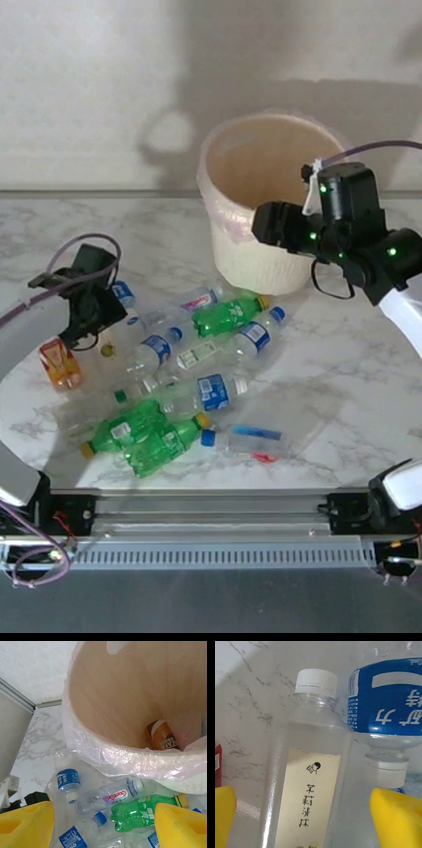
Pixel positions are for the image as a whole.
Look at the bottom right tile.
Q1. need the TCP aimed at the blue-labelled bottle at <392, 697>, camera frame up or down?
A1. Up

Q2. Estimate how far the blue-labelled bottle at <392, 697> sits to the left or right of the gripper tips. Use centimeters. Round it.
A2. Right: 6 centimeters

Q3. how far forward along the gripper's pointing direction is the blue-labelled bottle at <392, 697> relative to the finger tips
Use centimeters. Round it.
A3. 4 centimeters

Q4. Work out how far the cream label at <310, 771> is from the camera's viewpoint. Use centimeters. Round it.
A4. 11 centimeters

